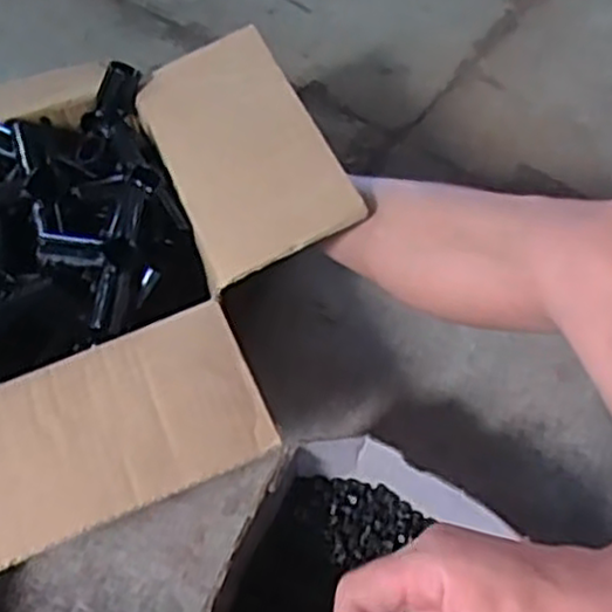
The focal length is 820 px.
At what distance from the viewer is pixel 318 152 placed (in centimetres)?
69.7

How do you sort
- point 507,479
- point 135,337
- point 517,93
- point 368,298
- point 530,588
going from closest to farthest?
point 530,588, point 135,337, point 507,479, point 368,298, point 517,93

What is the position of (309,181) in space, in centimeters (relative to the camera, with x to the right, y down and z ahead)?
(0.3, -10.5, 68.5)

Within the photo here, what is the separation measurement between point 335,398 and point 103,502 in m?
0.249

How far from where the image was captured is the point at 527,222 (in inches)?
23.52

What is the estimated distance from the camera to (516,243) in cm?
59.7

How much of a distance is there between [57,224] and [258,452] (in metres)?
0.269

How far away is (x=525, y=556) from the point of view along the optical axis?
373mm

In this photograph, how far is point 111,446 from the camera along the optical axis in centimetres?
59.6

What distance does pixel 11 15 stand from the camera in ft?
3.479

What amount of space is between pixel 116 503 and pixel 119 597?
14.7cm

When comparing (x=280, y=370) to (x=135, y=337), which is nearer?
(x=135, y=337)

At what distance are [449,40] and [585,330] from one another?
1.909ft

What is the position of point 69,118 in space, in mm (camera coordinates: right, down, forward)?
(-229, -182, 791)

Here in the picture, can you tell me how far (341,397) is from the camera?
0.764 metres

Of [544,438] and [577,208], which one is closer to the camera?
[577,208]

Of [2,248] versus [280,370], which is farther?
[280,370]

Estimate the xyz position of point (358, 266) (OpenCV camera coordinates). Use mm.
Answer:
(46, -36, 716)

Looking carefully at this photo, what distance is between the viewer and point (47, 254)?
0.664 m

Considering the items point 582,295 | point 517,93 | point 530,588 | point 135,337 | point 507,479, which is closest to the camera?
point 530,588

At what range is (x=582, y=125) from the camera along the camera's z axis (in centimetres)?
92.0

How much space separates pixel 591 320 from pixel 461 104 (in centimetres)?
48.3

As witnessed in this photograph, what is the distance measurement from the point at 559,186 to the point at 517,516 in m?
0.371
